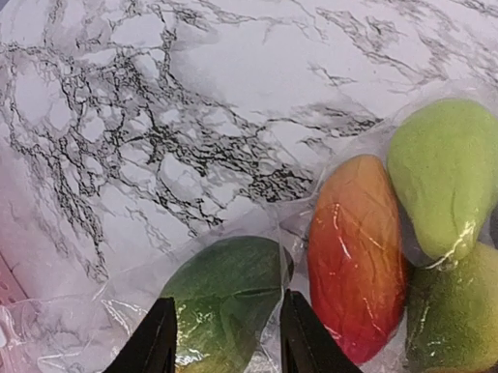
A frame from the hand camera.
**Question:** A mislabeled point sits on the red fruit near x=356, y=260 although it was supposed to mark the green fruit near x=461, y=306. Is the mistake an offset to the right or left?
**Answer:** left

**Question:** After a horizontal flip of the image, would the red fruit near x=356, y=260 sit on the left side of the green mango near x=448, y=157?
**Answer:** no

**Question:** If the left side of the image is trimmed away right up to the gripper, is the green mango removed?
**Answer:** no

